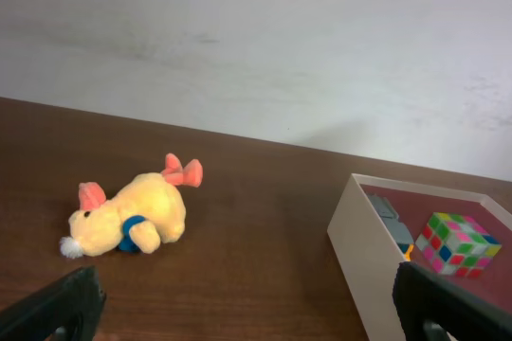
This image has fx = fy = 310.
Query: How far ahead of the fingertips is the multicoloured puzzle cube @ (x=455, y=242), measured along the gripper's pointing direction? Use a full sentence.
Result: The along-axis distance from the fingertips to the multicoloured puzzle cube @ (x=455, y=242) works out to 21.8 centimetres.
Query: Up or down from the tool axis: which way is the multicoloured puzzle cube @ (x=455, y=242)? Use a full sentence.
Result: To aim directly at the multicoloured puzzle cube @ (x=455, y=242), the end effector must shift, in its own frame, down.
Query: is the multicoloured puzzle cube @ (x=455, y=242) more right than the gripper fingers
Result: yes
